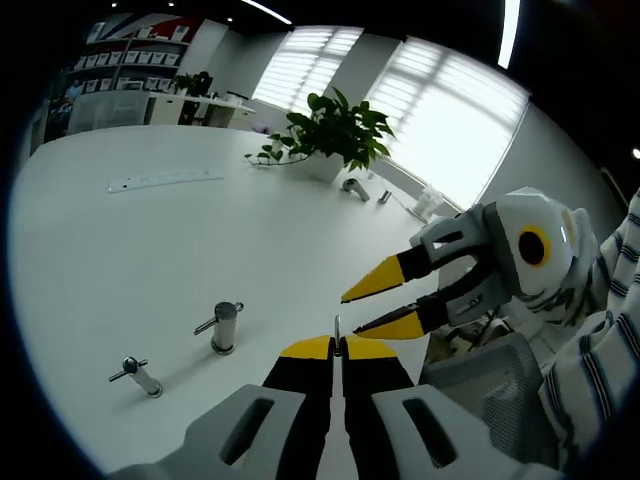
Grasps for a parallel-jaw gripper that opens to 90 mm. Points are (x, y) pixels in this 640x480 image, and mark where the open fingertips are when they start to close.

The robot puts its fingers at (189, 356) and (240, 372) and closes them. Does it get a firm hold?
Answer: No

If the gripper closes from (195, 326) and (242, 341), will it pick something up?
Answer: Yes

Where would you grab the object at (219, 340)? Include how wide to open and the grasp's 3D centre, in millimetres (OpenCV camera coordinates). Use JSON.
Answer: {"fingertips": [[213, 302], [233, 358]], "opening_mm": 60, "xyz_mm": [-101, 76, 161]}

